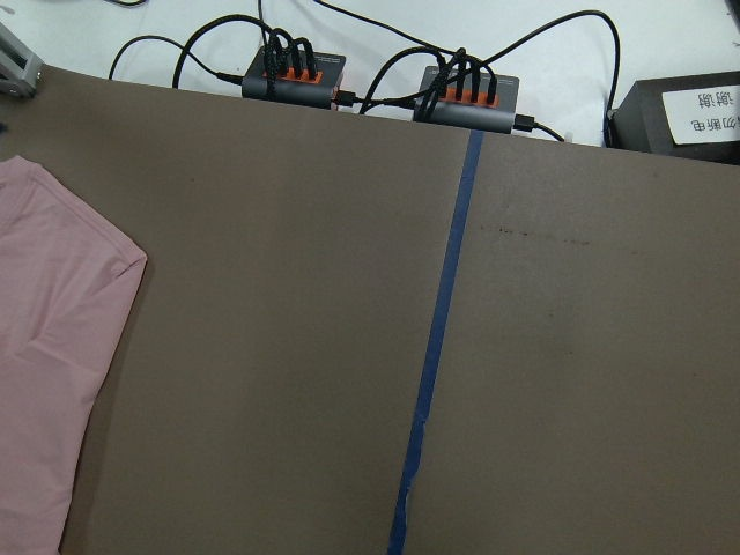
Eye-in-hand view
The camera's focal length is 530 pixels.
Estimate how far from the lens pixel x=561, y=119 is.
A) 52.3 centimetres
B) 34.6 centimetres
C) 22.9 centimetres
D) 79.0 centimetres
A)
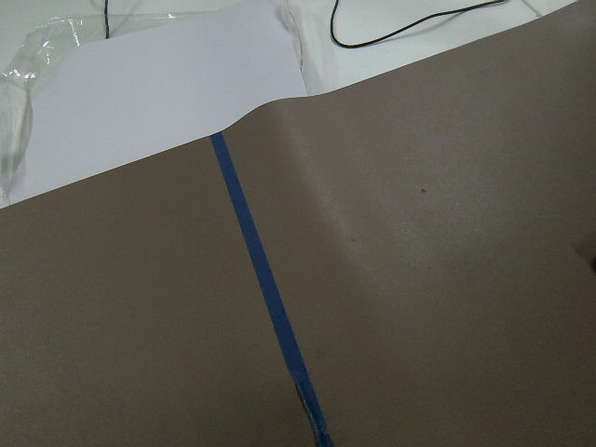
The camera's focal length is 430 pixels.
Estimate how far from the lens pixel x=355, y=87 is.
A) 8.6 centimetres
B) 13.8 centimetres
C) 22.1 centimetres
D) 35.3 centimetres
D)
